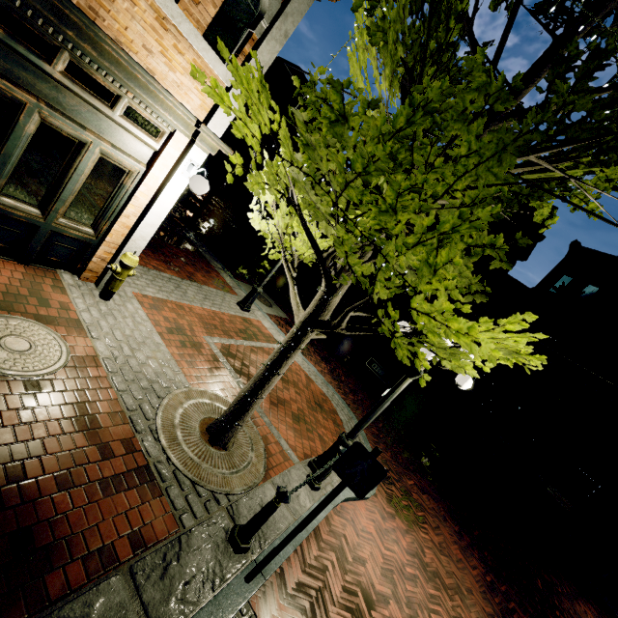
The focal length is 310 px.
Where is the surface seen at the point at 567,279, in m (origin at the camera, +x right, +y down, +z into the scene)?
(17.58, -2.00, 21.03)

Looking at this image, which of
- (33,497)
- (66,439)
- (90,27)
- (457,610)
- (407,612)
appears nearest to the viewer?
(33,497)

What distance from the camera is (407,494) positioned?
25.3ft

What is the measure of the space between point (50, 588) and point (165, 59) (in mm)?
5757

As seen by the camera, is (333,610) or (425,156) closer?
(425,156)

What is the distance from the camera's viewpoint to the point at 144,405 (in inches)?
164

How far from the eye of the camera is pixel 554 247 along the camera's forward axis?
76.3m

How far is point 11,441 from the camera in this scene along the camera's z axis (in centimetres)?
284

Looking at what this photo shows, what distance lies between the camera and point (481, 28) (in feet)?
260

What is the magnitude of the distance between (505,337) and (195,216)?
17423mm

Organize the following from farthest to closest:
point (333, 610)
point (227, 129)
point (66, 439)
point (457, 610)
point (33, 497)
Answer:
1. point (227, 129)
2. point (457, 610)
3. point (333, 610)
4. point (66, 439)
5. point (33, 497)

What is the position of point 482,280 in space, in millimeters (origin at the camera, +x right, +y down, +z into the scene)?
(12165, -1999, 21688)

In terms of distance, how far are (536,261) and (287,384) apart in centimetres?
9286

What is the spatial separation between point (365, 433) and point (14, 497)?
801 cm

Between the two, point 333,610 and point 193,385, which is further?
point 193,385

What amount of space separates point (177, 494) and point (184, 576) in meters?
0.79

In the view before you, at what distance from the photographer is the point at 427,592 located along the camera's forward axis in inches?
207

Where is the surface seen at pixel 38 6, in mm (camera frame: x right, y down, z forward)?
(-2789, -3117, 3182)

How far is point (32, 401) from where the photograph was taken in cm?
326

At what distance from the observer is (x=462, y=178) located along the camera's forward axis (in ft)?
8.97

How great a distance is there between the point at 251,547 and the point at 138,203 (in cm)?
529

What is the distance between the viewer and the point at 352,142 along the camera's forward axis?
90.7 inches

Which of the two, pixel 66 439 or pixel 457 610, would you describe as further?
pixel 457 610
